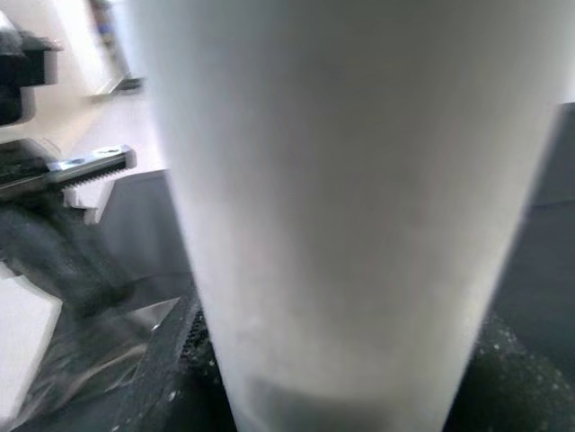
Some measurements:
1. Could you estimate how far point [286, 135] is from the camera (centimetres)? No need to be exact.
4 cm
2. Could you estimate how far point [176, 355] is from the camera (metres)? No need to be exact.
0.06 m
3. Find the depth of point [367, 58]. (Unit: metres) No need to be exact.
0.04 m
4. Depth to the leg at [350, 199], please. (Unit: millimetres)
44 mm
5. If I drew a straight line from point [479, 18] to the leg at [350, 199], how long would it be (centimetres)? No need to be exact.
2 cm
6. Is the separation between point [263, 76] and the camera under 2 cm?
no
